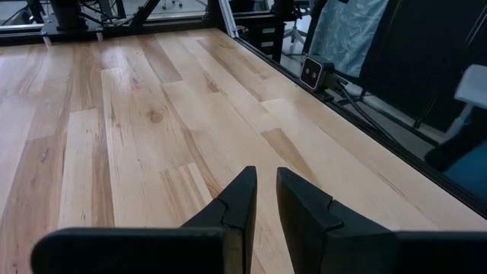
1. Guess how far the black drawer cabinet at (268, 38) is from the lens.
around 88.1 cm
